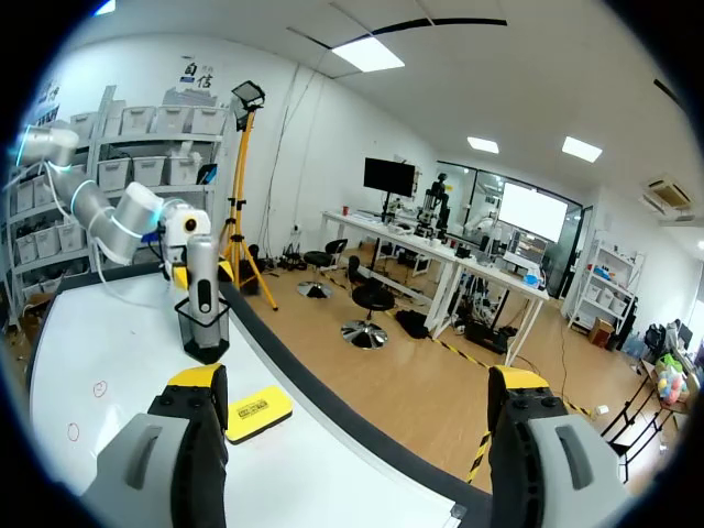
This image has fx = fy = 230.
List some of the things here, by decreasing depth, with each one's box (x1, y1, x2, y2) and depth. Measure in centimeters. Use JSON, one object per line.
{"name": "black monitor", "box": [364, 157, 415, 197], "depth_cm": 234.3}
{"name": "black stool", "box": [297, 239, 348, 298], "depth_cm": 230.0}
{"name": "yellow tripod", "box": [222, 109, 278, 310], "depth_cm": 175.8}
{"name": "black stool", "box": [341, 279, 395, 350], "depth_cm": 166.7}
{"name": "white projection screen", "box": [498, 183, 568, 242], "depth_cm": 155.0}
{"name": "white desk", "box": [433, 258, 549, 365], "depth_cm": 124.4}
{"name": "yellow whiteboard eraser", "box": [226, 386, 293, 444], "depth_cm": 23.2}

